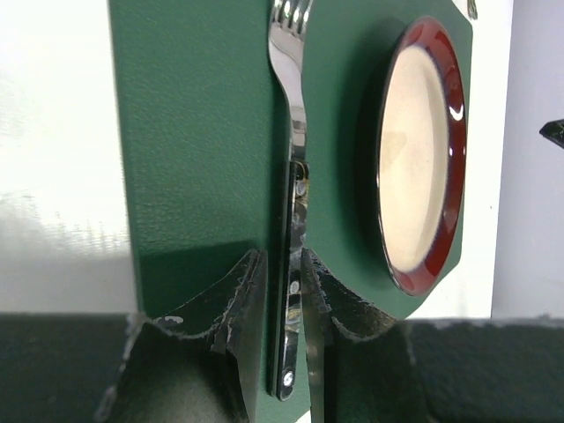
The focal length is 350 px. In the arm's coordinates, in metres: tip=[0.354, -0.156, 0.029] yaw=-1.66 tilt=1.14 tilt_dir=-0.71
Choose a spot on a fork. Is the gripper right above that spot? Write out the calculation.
Fork: pixel (291, 13)
Spot straight below the gripper: (263, 254)
Error right in the image ~ 0.009 m
Error up in the image ~ 0.108 m
Image right, in the arm's axes = (cos(yaw), sin(yaw)) = (cos(-1.66), sin(-1.66)) = (-0.089, -0.996)
Image up, in the arm's axes = (-sin(yaw), cos(yaw)) = (0.996, -0.089)
Move = error right * image right + error up * image up = 0.009 * (-0.089, -0.996) + 0.108 * (0.996, -0.089) = (0.107, -0.019) m
Target = tip + move = (0.354, -0.156) + (0.107, -0.019) = (0.461, -0.175) m
Distance to move = sqrt(0.107**2 + (-0.019)**2) = 0.109 m
Lined up (within 0.02 m)? 0.109 >= 0.02, so no
